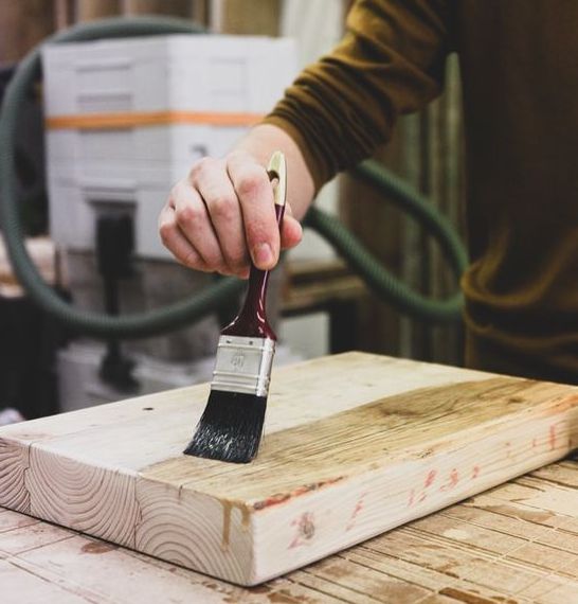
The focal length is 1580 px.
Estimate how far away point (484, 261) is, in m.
1.563
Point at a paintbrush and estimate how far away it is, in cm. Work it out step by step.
Pixel: (241, 363)
Edge pixels: (222, 459), (282, 154)
Size in pixels = √((282 - 222)² + (459 - 154)²) = 311 px
Real size ≈ 21.5 cm
Depth = focal length · real size / size in pixels = 1580 · 21.5 / 311 = 109.2 cm
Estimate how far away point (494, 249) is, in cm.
154.4
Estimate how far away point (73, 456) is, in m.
1.090
